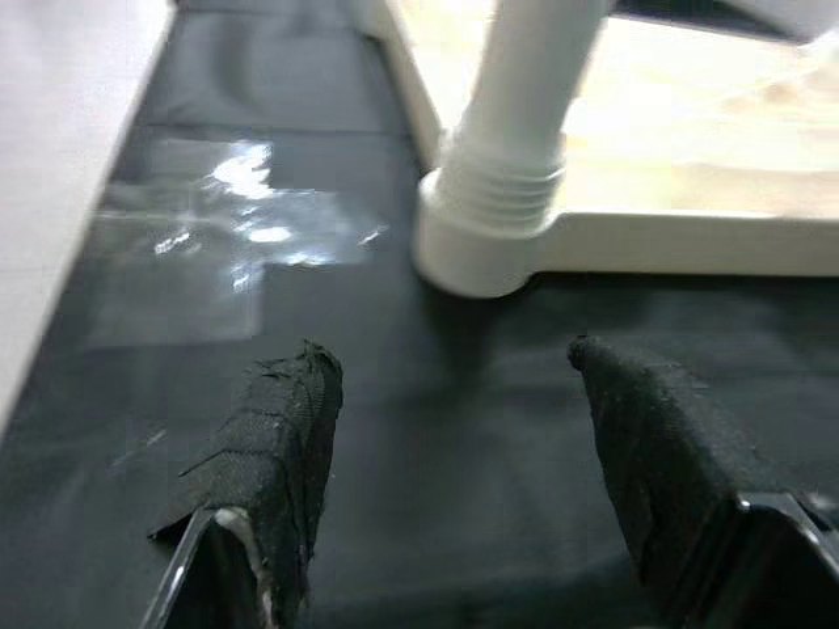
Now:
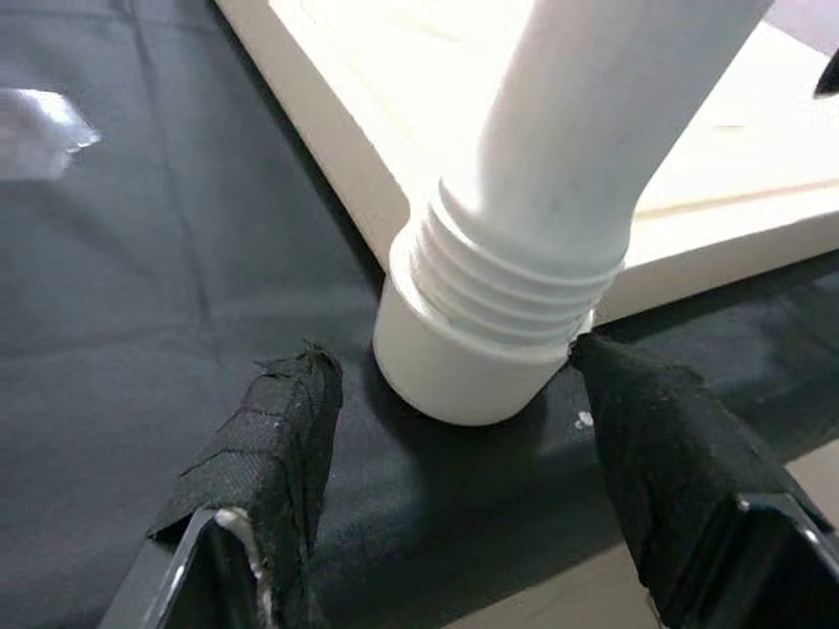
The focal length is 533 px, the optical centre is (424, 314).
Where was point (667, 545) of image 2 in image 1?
on the gripper
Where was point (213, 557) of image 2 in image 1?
on the gripper
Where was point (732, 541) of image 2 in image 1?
on the gripper
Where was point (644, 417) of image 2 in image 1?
on the gripper
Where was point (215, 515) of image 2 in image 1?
on the gripper
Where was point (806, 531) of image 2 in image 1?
on the gripper
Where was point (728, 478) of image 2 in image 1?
on the gripper
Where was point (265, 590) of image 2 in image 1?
on the gripper
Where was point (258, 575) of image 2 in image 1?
on the gripper
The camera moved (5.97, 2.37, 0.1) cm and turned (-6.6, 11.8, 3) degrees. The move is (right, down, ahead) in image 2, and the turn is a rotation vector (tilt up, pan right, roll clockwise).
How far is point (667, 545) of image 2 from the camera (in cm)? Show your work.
Same point in image 1: it moves with the camera, so can't triangulate
Depth: about 6.9 cm
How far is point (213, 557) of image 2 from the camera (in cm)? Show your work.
Same point in image 1: it moves with the camera, so can't triangulate
Depth: about 6.0 cm
